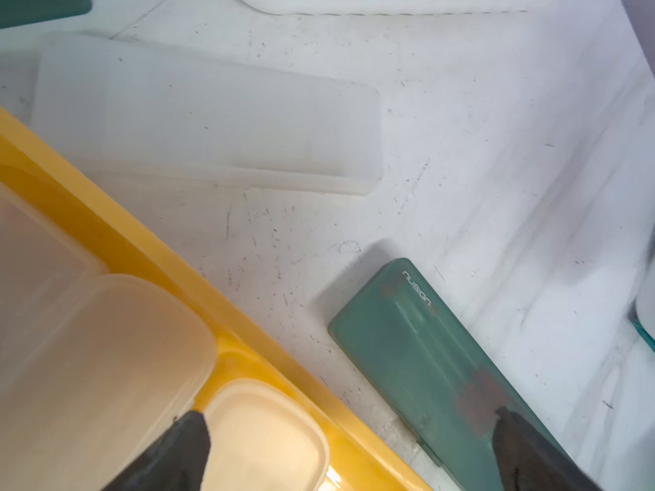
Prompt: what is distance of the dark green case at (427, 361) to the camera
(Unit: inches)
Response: 8.1 inches

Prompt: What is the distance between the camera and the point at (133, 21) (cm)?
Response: 22.7 centimetres

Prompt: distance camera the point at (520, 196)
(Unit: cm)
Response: 27.3 centimetres

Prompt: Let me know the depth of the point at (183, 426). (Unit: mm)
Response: 88 millimetres

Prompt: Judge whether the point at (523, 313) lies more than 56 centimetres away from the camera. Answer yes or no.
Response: No

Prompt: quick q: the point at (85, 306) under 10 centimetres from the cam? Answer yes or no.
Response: No

